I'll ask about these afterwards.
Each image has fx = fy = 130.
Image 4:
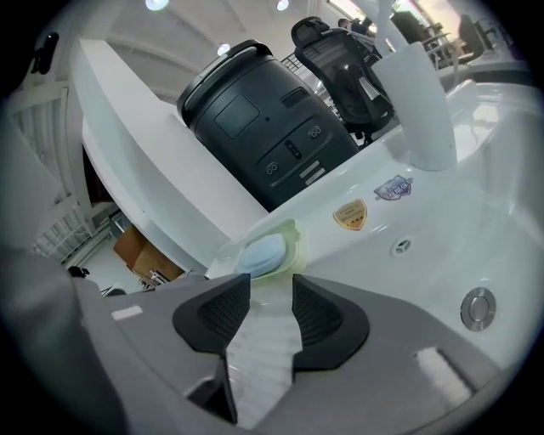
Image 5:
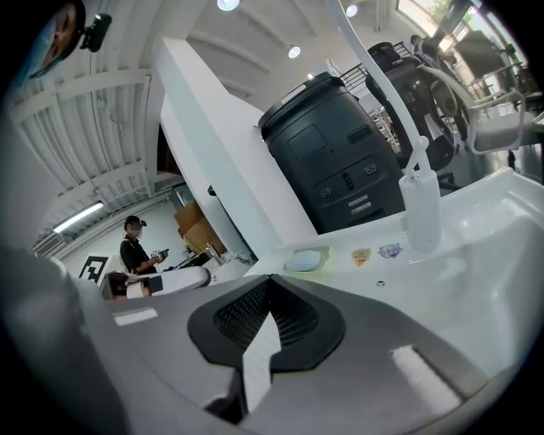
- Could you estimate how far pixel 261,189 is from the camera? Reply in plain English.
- Pixel 261,189 sits 455 millimeters from the camera.
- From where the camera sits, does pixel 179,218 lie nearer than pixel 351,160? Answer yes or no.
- No
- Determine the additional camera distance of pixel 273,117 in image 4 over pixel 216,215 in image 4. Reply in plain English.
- The additional distance from the camera to pixel 273,117 in image 4, beyond pixel 216,215 in image 4, is 111 millimeters.
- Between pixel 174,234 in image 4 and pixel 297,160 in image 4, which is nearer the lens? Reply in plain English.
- Between pixel 174,234 in image 4 and pixel 297,160 in image 4, the nearer to the camera turns out to be pixel 174,234 in image 4.
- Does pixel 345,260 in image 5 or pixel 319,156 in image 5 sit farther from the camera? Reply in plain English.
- Between pixel 345,260 in image 5 and pixel 319,156 in image 5, the more distant from the lens is pixel 319,156 in image 5.
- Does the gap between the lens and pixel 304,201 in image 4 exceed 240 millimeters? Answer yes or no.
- No
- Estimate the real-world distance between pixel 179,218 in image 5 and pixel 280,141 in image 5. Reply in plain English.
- Pixel 179,218 in image 5 and pixel 280,141 in image 5 are 1214 millimeters apart.
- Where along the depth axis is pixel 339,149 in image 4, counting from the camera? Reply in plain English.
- Pixel 339,149 in image 4 appears at a camera distance of 468 millimeters.
